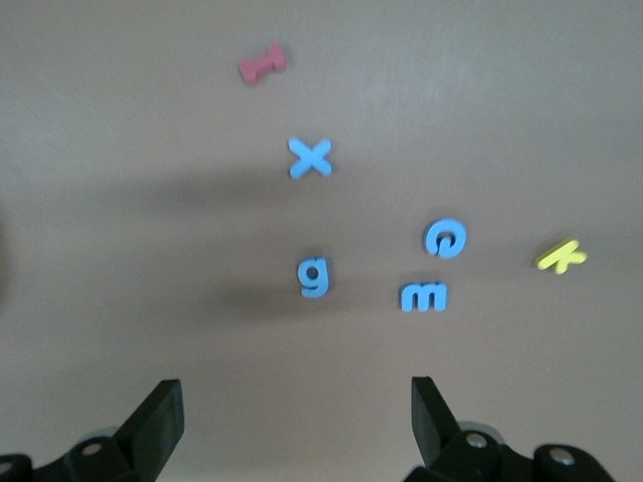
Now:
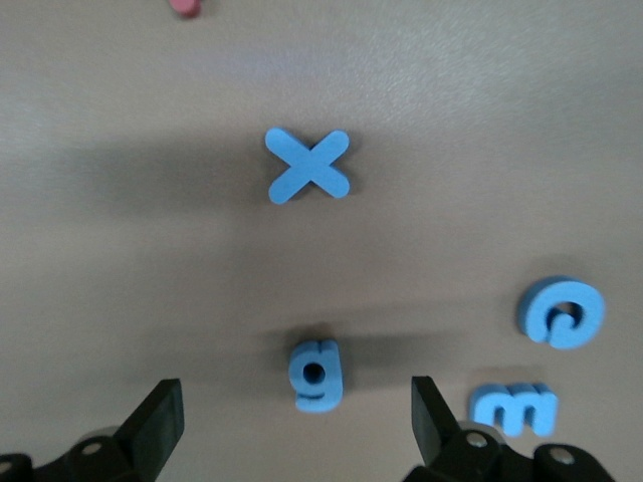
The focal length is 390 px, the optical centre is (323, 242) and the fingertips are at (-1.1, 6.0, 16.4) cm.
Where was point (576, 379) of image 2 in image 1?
[456, 277]
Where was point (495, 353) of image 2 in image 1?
[412, 263]
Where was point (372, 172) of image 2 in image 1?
[343, 162]
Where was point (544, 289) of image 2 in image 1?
[434, 224]
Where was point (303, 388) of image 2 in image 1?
[306, 282]
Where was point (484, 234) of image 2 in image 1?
[403, 195]
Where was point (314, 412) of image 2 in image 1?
[313, 297]
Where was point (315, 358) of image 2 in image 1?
[313, 264]
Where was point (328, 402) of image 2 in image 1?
[320, 290]
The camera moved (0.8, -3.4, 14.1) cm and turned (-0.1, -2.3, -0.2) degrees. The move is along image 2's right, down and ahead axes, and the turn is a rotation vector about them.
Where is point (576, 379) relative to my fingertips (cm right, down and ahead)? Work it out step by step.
In image 1: (456, 277)
Lens distortion: small
With the camera's turn undone = (456, 277) rotated by (0.1, 2.3, 0.2) degrees = (474, 277)
Shift in x = 474 - 576 = -102 px
Pixels from centre = 474 - 323 = 151 px
Depth = (focal length × move right - pixels from centre × move ahead) / shift = (390 × 0.8 - 151 × 14.1) / (-102) = (312 - 2129.1) / (-102) = -1817.1 / (-102) = 17.8 cm
Right of the camera ≈ 11.7 cm
Down from the camera ≈ 6.3 cm
From the fingertips = (right, down, depth) - fingertips = (11.7, 6.3, 17.8) - (-1.1, 6.0, 16.4) = (12.8, 0.3, 1.4) cm
Is that point where the fingertips would close? no
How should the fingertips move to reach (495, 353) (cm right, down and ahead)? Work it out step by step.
In image 1: (412, 263)
Lens distortion: small
With the camera's turn undone = (412, 263) rotated by (0.1, 2.3, 0.2) degrees = (429, 263)
Shift in y = 263 - 353 = -90 px
Pixels from centre = 263 - 242 = 21 px
Depth = (focal length × move down - pixels from centre × move ahead) / shift = (390 × (-3.4) - 21 × 14.1) / (-90) = (-1326 - 296.1) / (-90) = -1622.1 / (-90) = 18.0 cm
Right of the camera = (x - centre x) × depth / focal length = (495 - 323) × 18.0 / 390 = 7.9 cm
Down from the camera = (y - centre y) × depth / focal length = (353 - 242) × 18.0 / 390 = 5.1 cm
From the fingertips = (right, down, depth) - fingertips = (7.9, 5.1, 18.0) - (-1.1, 6.0, 16.4) = (9.0, -0.9, 1.6) cm
Is that point where the fingertips would close? no
